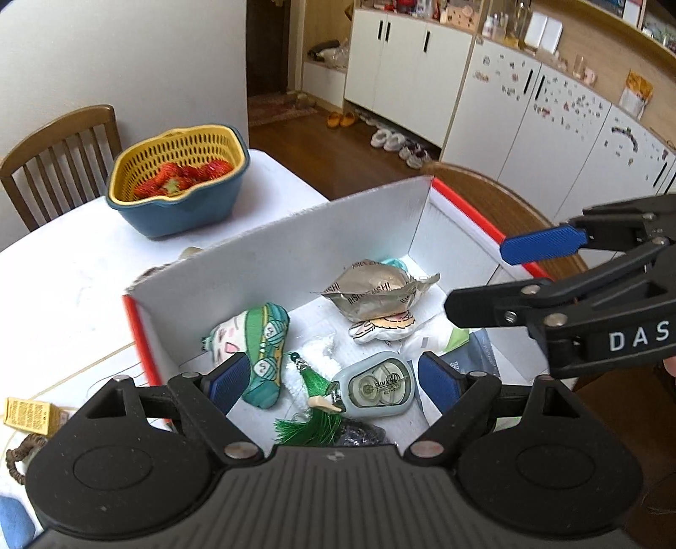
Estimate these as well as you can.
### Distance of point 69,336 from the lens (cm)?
25 cm.

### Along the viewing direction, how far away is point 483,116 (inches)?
58 in.

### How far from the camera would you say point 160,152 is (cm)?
38 cm.

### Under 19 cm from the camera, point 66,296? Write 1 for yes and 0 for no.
0

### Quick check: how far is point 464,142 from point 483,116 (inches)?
9 in.

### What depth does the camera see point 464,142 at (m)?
1.67 m.

